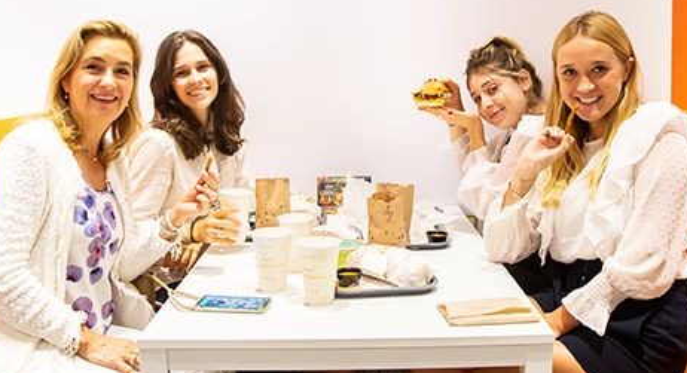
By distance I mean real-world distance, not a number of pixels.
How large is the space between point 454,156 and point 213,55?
3.47 feet

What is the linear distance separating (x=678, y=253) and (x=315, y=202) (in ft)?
4.13

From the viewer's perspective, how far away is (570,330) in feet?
6.14

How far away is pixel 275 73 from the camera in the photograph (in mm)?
2924

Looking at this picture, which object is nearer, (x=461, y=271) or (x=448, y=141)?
(x=461, y=271)

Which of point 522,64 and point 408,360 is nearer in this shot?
point 408,360

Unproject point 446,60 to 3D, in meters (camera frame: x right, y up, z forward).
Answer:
(0.43, 0.52, 2.91)

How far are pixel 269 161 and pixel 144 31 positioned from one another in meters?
0.74

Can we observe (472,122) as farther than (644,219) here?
Yes

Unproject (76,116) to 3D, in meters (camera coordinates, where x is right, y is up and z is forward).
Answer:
(-0.75, 0.20, 2.00)

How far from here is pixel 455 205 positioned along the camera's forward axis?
291cm

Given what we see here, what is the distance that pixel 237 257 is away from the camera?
203 cm

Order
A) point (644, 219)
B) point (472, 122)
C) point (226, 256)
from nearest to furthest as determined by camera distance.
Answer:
point (644, 219) → point (226, 256) → point (472, 122)

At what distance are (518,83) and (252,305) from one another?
5.08 ft

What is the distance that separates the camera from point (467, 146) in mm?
2830

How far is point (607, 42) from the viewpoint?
191 cm

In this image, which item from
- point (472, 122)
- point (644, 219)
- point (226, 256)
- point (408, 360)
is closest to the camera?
point (408, 360)

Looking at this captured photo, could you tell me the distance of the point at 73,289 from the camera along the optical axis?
1928 millimetres

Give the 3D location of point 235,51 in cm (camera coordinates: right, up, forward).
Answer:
(-45, 56, 292)

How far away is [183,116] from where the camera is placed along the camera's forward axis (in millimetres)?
2720

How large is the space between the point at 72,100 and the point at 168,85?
2.34ft

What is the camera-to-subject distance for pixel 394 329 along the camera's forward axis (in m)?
1.46

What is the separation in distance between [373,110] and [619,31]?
3.95 ft
